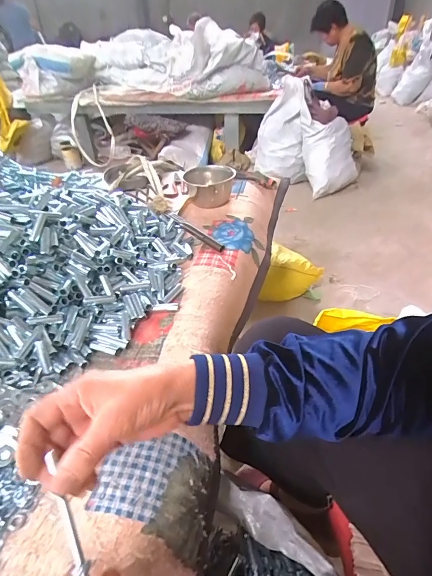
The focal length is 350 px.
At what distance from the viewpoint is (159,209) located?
28.56 inches

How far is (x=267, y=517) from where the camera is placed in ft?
1.434

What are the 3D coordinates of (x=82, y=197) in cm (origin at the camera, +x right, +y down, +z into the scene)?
(-23.2, -15.8, 61.8)

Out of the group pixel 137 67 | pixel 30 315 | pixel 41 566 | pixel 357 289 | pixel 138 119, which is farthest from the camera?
pixel 137 67

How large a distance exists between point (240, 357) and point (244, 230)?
446 millimetres

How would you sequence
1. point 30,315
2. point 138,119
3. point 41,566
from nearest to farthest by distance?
point 41,566 → point 30,315 → point 138,119

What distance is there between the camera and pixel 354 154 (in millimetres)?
2339

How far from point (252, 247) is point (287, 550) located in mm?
491

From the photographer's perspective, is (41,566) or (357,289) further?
(357,289)

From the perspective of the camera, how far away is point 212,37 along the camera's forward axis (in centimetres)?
202.5

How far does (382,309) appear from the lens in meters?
1.348

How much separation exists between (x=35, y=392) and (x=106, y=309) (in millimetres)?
146

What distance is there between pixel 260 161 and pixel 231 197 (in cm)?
162.7

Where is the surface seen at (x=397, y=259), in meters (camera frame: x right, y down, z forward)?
(0.822, -0.129, 1.607)

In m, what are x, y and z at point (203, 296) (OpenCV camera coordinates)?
(-0.019, 0.013, 0.544)

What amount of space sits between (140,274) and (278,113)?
1927mm

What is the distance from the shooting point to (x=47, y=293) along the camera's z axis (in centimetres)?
48.2

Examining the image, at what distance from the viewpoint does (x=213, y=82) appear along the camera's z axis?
223.9 centimetres

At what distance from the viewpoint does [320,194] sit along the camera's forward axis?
215.5cm

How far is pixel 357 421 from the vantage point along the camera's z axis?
1.070 ft

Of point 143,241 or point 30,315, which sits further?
point 143,241

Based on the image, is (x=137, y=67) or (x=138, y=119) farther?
(x=137, y=67)

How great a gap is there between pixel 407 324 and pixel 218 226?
474 millimetres
